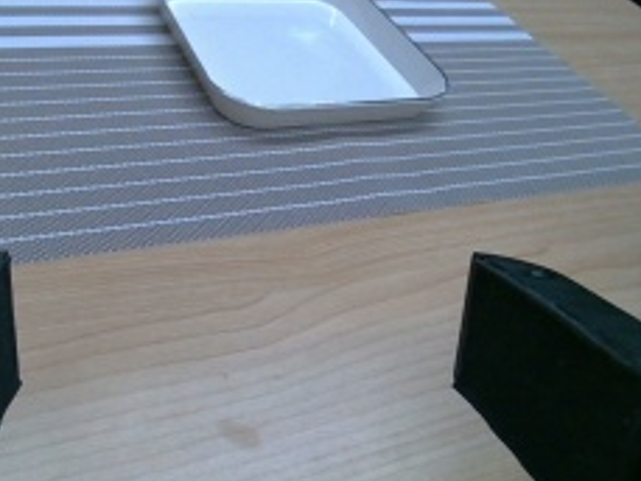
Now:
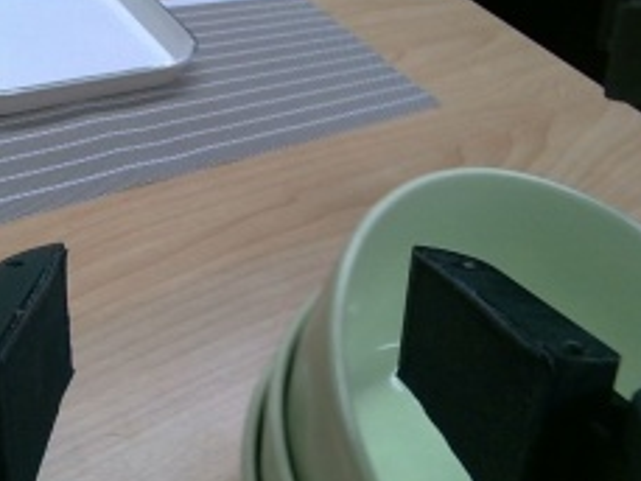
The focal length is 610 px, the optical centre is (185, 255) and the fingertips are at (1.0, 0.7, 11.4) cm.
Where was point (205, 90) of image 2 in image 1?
[449, 129]
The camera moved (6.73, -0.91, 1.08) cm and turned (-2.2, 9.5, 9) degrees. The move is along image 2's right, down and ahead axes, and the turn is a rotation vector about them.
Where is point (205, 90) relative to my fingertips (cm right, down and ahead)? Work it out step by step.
Same point in image 1: (449, 129)
Lens distortion: small
Corrected for the turn = (449, 129) rotated by (2.2, -9.5, -9) degrees = (315, 81)
Parallax in x = 315 - 205 = 110 px
Pixels from centre = 315 - 185 = 130 px
Depth = (focal length * move right - pixels from centre * move ahead) / parallax = (610 * 6.73 - 130 * 1.08) / 110 = (4105.3 - 140.4) / 110 = 3964.9 / 110 = 36.0 cm
Right of the camera = (x - centre x) * depth / focal length = (205 - 185) * 36.0 / 610 = 1.2 cm
Down from the camera = (y - centre y) * depth / focal length = (90 - 255) * 36.0 / 610 = -9.7 cm
Offset = (right, down, depth) - fingertips = (1.2, -9.7, 36.0) - (1.0, 0.7, 11.4) = (0.2, -10.4, 24.6) cm
Is that point where the fingertips would close? no
